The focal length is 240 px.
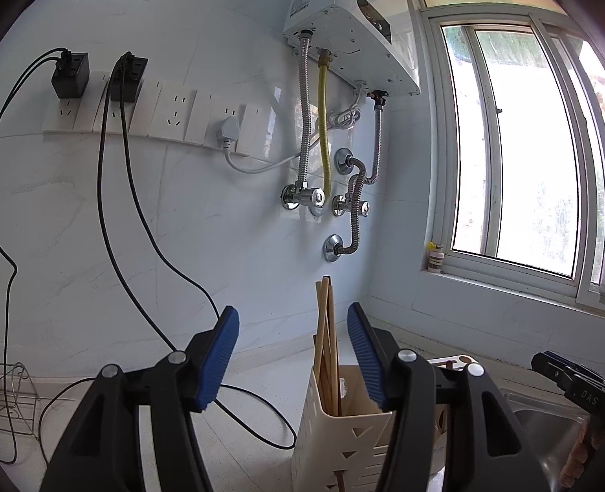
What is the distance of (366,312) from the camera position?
73.4 cm

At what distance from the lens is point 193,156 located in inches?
12.35

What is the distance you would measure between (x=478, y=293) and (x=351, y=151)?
48.6cm

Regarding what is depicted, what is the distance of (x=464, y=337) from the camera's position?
50.5 centimetres

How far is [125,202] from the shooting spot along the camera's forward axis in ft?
0.847

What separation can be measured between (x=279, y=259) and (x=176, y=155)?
266mm

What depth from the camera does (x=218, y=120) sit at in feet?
1.047

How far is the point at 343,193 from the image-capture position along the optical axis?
554 mm

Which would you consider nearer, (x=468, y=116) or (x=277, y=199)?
(x=277, y=199)

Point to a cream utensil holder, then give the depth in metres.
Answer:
(349, 441), 0.148 metres

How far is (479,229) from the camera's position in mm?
576

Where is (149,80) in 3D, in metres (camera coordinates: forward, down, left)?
(0.229, -0.236, 0.213)

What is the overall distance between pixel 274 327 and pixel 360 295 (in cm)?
31.7

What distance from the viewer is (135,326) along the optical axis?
11.34 inches

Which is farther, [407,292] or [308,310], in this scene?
[407,292]

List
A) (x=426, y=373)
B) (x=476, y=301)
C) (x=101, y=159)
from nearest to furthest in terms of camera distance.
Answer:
(x=426, y=373), (x=101, y=159), (x=476, y=301)

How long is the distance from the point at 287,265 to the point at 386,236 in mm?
359

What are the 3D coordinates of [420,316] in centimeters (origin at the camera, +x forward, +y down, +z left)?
(60.5, 19.6, -33.5)

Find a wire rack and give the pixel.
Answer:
(21,403)
